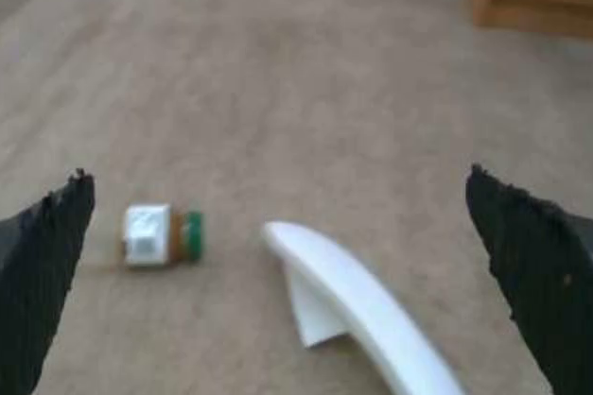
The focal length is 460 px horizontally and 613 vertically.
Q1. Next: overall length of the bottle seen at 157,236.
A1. 9.1 centimeters

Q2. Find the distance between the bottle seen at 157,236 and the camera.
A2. 50.9 centimeters

